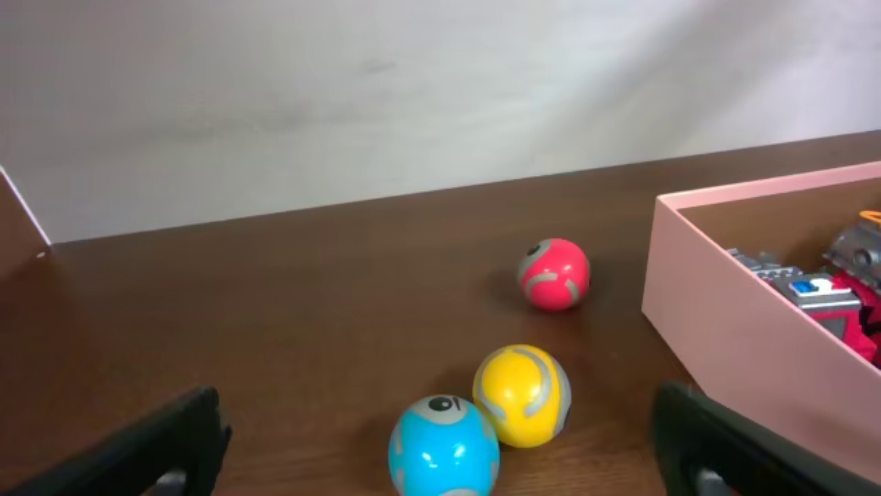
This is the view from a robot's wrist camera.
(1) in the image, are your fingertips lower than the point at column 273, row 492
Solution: No
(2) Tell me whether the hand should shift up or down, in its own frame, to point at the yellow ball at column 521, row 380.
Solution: Down
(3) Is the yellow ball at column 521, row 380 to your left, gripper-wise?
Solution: No
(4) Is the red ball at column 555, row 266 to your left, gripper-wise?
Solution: No
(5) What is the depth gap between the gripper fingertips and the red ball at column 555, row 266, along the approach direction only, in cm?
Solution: Approximately 23.7 cm
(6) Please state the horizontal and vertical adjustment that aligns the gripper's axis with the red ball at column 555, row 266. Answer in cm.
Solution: Right 8.8 cm, down 9.4 cm
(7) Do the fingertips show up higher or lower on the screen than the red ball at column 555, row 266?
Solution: Lower
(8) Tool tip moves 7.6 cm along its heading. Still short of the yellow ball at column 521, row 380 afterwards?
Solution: Yes
